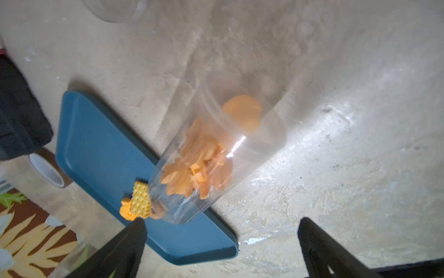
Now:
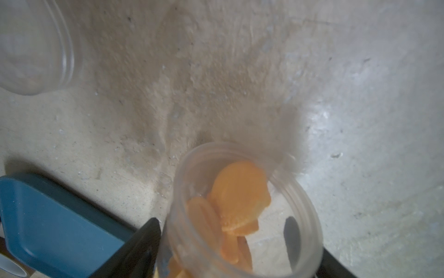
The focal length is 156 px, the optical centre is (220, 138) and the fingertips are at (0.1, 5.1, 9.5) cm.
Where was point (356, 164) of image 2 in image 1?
[340, 120]
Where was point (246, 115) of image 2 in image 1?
[264, 66]
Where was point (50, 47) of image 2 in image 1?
out of view
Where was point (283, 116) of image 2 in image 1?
[291, 70]
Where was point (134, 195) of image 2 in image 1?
[164, 125]
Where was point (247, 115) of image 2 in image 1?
[265, 66]
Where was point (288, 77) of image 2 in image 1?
[301, 38]
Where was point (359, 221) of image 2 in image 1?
[336, 172]
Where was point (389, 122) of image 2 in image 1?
[372, 86]
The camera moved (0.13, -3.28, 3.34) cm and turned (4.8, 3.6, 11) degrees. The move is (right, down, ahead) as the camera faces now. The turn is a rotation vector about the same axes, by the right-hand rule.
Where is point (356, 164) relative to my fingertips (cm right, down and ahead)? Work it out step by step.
In image 1: (340, 120)
Lens distortion: small
Without the rotation = (340, 120) rotated by (-4.8, -3.6, -11) degrees = (320, 113)
Disparity in y = 113 - 164 = -51 px
Pixels from centre = 113 - 138 = -25 px
Depth = (focal length * move down - pixels from centre * move ahead) / disparity = (156 * (-3.28) - (-25) * 3.34) / (-51) = (-511.68 - (-83.5)) / (-51) = -428.18 / (-51) = 8.4 cm
Right of the camera = (x - centre x) * depth / focal length = (356 - 220) * 8.4 / 156 = 7.3 cm
Down from the camera = (y - centre y) * depth / focal length = (164 - 138) * 8.4 / 156 = 1.4 cm
Offset = (right, down, depth) - fingertips = (7.3, 1.4, 8.4) - (0.1, 5.1, 9.5) = (7.2, -3.7, -1.1) cm
If I closed now, would that point be between the fingertips? no
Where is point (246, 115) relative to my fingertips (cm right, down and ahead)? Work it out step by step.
In image 1: (264, 66)
Lens distortion: small, but non-square pixels can throw off triangulation
Depth by eye ~ 8.8 cm
Right of the camera = (x - centre x) * depth / focal length = (246 - 220) * 8.8 / 156 = 1.5 cm
Down from the camera = (y - centre y) * depth / focal length = (115 - 138) * 8.8 / 156 = -1.3 cm
Offset = (right, down, depth) - fingertips = (1.5, -1.3, 8.8) - (0.1, 5.1, 9.5) = (1.4, -6.4, -0.7) cm
If I closed now, would that point be between the fingertips? no
